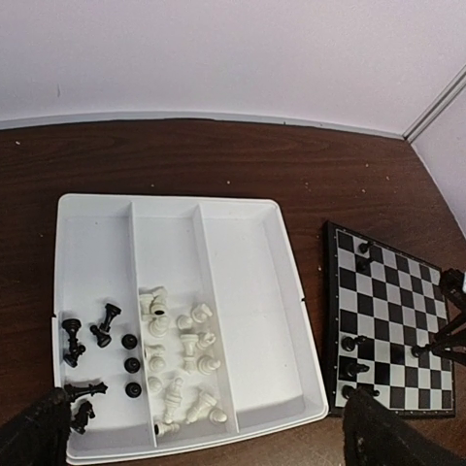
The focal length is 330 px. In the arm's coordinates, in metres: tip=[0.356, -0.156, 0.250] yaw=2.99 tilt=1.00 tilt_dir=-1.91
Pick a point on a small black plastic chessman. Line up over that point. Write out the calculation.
Small black plastic chessman: pixel (83, 390)
Where the gripper would land: (141, 415)
Error right in the image: about -0.057 m
Error up in the image: about 0.019 m
Image right, in the arm's axes = (cos(yaw), sin(yaw)) = (cos(2.99), sin(2.99)) = (-0.989, 0.151)
Image up, in the arm's axes = (-sin(yaw), cos(yaw)) = (-0.151, -0.989)
Move = error right * image right + error up * image up = -0.057 * (-0.989, 0.151) + 0.019 * (-0.151, -0.989) = (0.054, -0.027) m
Target = tip + move = (0.356, -0.156) + (0.054, -0.027) = (0.410, -0.183) m
Length of the move = sqrt(0.054^2 + (-0.027)^2) = 0.060 m
Already lined up (within 0.02 m)? 0.060 >= 0.02, so no
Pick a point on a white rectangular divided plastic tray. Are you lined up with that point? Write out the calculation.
White rectangular divided plastic tray: pixel (218, 252)
Where the gripper would land: (141, 415)
Error right in the image: about 0.079 m
Error up in the image: about 0.195 m
Image right, in the arm's axes = (cos(yaw), sin(yaw)) = (cos(2.99), sin(2.99)) = (-0.989, 0.151)
Image up, in the arm's axes = (-sin(yaw), cos(yaw)) = (-0.151, -0.989)
Move = error right * image right + error up * image up = 0.079 * (-0.989, 0.151) + 0.195 * (-0.151, -0.989) = (-0.108, -0.181) m
Target = tip + move = (0.356, -0.156) + (-0.108, -0.181) = (0.248, -0.337) m
Length of the move = sqrt((-0.108)^2 + (-0.181)^2) = 0.211 m
Lined up (within 0.02 m)? 0.211 >= 0.02, so no
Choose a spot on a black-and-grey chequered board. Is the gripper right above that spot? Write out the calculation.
Black-and-grey chequered board: pixel (391, 303)
Where the gripper would land: (141, 415)
Error right in the image: about 0.351 m
Error up in the image: about 0.146 m
Image right, in the arm's axes = (cos(yaw), sin(yaw)) = (cos(2.99), sin(2.99)) = (-0.989, 0.151)
Image up, in the arm's axes = (-sin(yaw), cos(yaw)) = (-0.151, -0.989)
Move = error right * image right + error up * image up = 0.351 * (-0.989, 0.151) + 0.146 * (-0.151, -0.989) = (-0.369, -0.091) m
Target = tip + move = (0.356, -0.156) + (-0.369, -0.091) = (-0.013, -0.247) m
Length of the move = sqrt((-0.369)^2 + (-0.091)^2) = 0.380 m
Lined up (within 0.02 m)? 0.380 >= 0.02, so no
